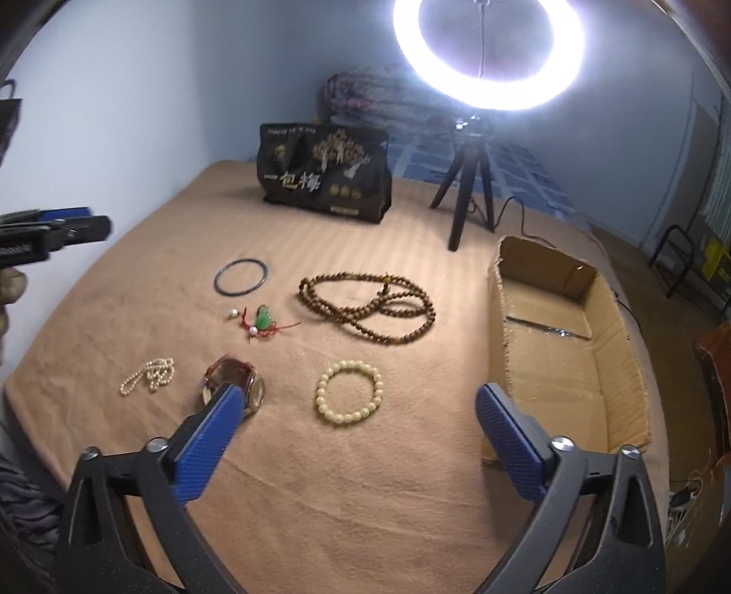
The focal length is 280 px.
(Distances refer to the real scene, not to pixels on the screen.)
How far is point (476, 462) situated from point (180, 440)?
216 millimetres

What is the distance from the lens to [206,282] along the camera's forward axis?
1.064 ft

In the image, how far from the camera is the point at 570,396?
0.723 feet

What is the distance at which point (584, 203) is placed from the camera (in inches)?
49.45

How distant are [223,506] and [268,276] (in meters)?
0.261

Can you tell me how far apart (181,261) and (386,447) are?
1.208 feet

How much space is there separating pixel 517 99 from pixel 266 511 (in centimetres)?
51.3

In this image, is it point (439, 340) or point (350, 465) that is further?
point (439, 340)

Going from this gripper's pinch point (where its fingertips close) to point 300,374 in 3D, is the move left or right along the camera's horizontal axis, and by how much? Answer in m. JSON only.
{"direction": "left", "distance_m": 0.055}

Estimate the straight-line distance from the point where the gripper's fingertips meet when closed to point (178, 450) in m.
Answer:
0.087

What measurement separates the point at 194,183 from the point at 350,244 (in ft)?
1.514

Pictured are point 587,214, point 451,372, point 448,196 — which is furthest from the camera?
point 587,214

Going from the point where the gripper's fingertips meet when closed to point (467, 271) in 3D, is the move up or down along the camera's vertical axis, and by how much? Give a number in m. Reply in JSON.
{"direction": "up", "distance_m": 0.080}

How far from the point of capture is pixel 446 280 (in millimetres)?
342

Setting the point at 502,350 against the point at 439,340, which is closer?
the point at 502,350

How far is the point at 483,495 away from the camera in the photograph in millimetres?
170

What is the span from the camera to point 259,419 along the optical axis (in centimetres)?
21.4

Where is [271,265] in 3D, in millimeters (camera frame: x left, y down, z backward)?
(114, -49, -351)

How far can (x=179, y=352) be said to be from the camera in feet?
0.828

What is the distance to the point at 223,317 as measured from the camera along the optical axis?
0.945 ft

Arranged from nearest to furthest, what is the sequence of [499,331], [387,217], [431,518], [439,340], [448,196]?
[431,518]
[499,331]
[439,340]
[387,217]
[448,196]

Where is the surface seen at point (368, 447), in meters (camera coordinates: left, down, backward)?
(-0.007, 0.114, -0.203)

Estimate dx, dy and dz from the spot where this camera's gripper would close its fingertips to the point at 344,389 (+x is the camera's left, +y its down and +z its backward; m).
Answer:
(0.014, 0.038, -0.109)

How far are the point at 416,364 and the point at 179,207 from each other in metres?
0.543

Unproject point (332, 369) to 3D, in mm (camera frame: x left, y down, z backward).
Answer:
(24, 59, -247)

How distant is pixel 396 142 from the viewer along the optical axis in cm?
84.7

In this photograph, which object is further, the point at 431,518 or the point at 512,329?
the point at 512,329
